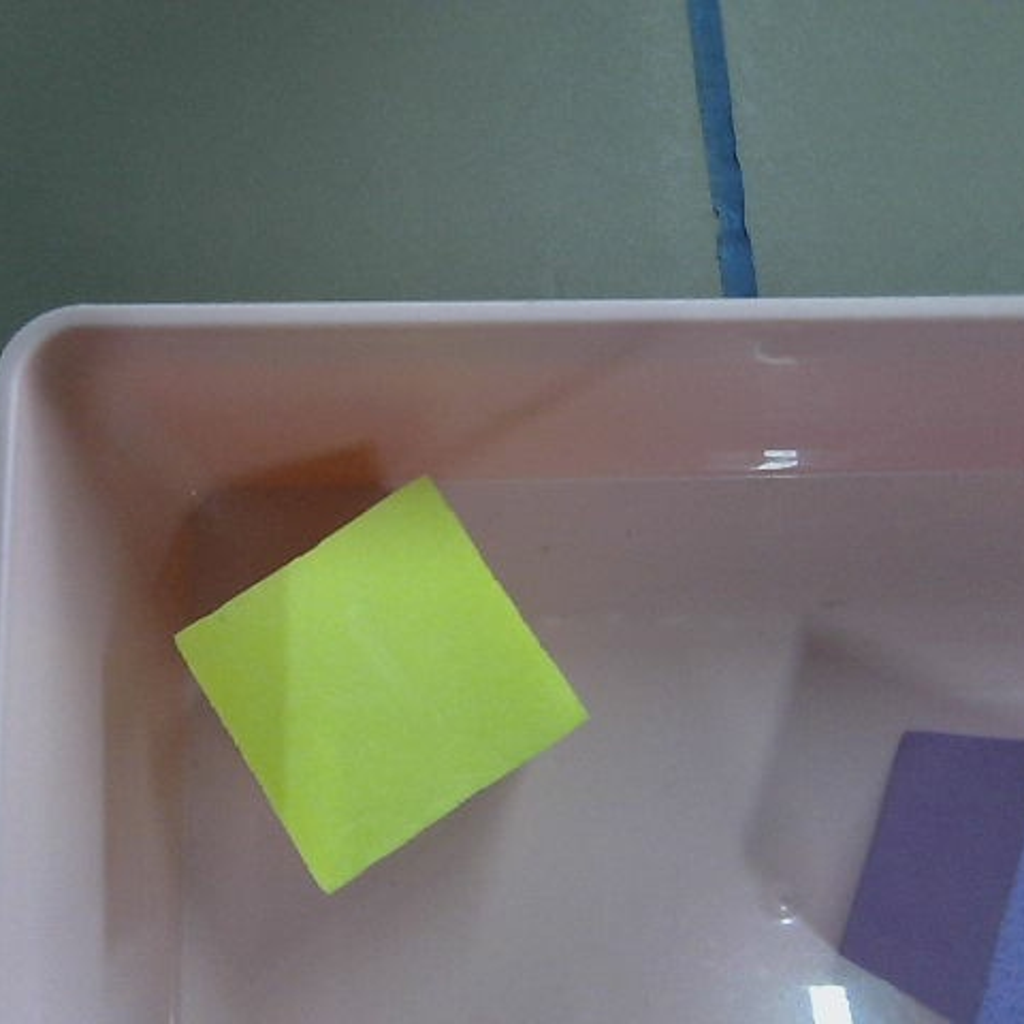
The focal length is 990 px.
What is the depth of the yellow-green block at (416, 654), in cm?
19.9
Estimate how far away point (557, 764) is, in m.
0.259
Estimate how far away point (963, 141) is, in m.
0.295
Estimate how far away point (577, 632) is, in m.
0.265
